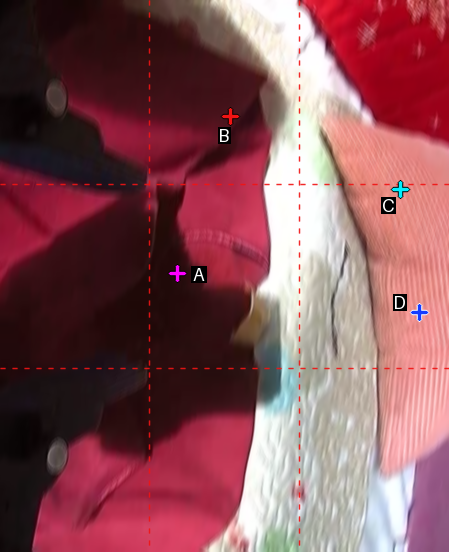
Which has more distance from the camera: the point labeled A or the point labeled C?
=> the point labeled C
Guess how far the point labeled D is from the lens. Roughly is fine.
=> about 40 centimeters
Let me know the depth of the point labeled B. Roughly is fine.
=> about 31 centimeters
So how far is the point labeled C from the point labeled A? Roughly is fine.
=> about 27 centimeters
